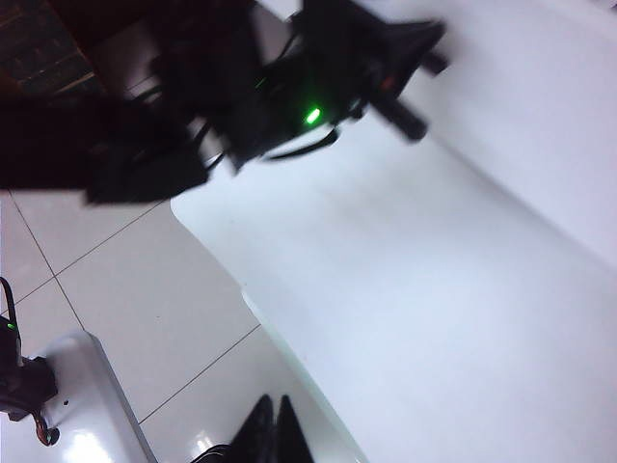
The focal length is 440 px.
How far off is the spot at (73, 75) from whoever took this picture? Approx. 1.72 metres.
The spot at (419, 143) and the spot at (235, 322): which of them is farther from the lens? The spot at (235, 322).
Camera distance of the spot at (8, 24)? Approx. 1.46 metres.
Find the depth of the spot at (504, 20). Approx. 0.31 metres.
